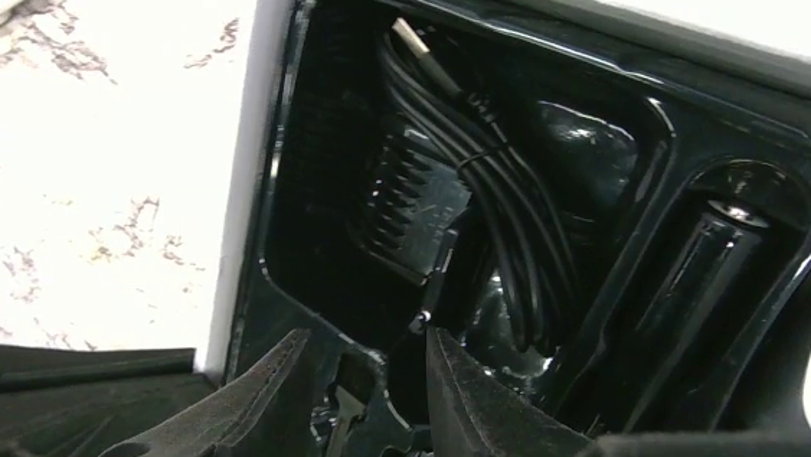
[INFO] L/R of the clipper at 705,293 w.r.t. gripper: right
